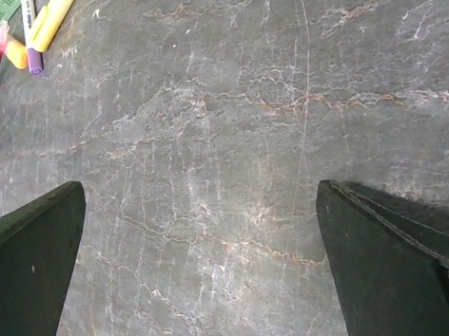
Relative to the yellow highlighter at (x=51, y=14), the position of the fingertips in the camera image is lower.
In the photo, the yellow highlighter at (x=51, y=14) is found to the left of the gripper.
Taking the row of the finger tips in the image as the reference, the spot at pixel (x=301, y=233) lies below it.
